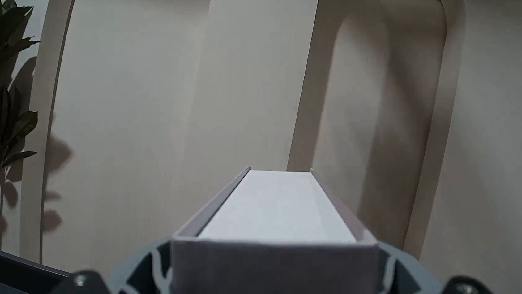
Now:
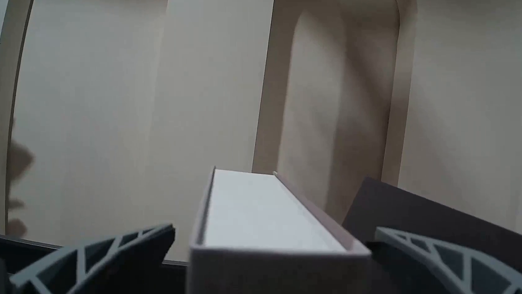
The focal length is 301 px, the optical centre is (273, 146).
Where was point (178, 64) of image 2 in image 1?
[218, 69]
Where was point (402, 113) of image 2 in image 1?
[443, 129]
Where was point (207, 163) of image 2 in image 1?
[241, 164]
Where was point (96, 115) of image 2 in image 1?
[135, 115]
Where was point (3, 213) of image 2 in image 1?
[39, 204]
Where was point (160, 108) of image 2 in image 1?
[198, 112]
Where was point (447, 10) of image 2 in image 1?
[497, 22]
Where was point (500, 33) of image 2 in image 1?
out of view
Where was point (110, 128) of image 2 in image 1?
[148, 128]
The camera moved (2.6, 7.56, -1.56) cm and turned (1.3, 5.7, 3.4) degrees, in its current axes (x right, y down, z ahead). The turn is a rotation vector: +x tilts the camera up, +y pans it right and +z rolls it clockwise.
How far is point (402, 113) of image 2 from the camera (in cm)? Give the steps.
Same point in image 1: (443, 129)
Lens distortion: too large to triangulate
Depth by eye ≈ 161.2 cm
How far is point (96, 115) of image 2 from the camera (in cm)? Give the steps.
Same point in image 1: (135, 115)
Lens distortion: too large to triangulate
Depth by eye ≈ 148.8 cm
